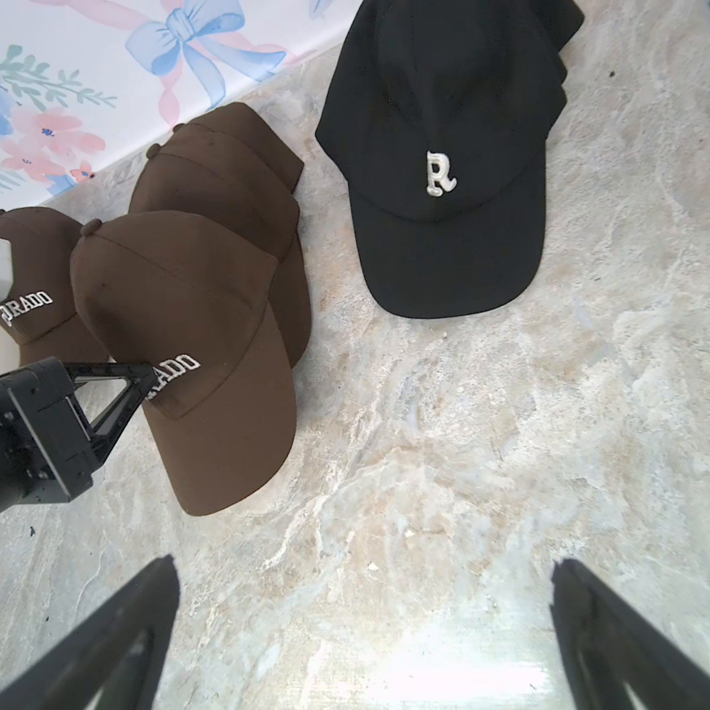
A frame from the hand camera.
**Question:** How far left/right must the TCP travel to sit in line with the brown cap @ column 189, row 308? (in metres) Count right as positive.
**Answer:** -0.134

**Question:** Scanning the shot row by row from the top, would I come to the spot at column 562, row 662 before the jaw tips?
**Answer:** no

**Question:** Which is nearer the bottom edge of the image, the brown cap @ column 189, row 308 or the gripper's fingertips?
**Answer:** the gripper's fingertips

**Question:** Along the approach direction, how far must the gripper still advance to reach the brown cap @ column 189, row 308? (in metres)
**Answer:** 0.209

